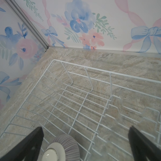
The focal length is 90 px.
Query: Would lining up on the purple-striped bowl @ (64, 147) mean heading right?
Result: No
Query: Checking: how far is the purple-striped bowl @ (64, 147) from my camera right now (cm)? Roughly is fine.
Result: 24
Query: My hand camera: how far up or down to the purple-striped bowl @ (64, 147) from my aim (cm)? Roughly is fine. Use signs: + is down.
Result: 17
